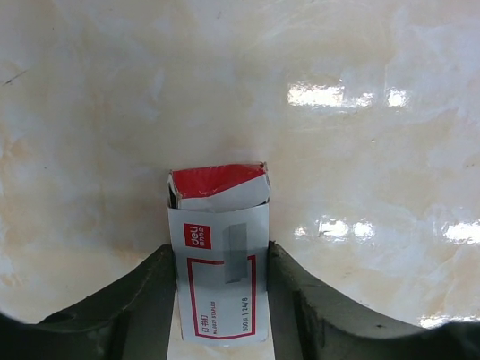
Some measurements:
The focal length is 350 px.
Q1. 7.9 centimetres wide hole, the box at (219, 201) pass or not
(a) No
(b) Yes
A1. b

